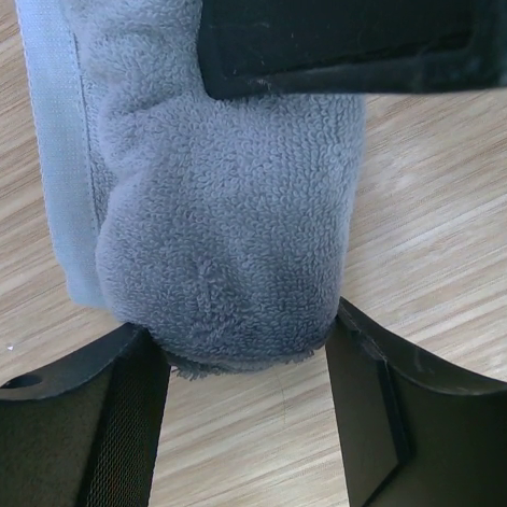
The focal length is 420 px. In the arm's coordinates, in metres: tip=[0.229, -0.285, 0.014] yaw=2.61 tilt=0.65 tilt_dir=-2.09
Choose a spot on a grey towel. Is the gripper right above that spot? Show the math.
Grey towel: pixel (223, 198)
Spot straight below the gripper: (254, 306)
Gap right in the picture ≈ -0.007 m
Gap up in the picture ≈ 0.041 m
Picture right, in the arm's axes = (cos(yaw), sin(yaw)) = (cos(2.61), sin(2.61)) = (-0.862, 0.507)
Picture up, in the arm's axes = (-sin(yaw), cos(yaw)) = (-0.507, -0.862)
Move = gap right × picture right + gap up × picture up = -0.007 × (-0.862, 0.507) + 0.041 × (-0.507, -0.862) = (-0.015, -0.039) m
New position = tip + move = (0.229, -0.285) + (-0.015, -0.039) = (0.214, -0.324) m
Distance to move = √((-0.015)² + (-0.039)²) = 0.042 m
Lined up (within 0.02 m)? 0.042 ≥ 0.02, so no
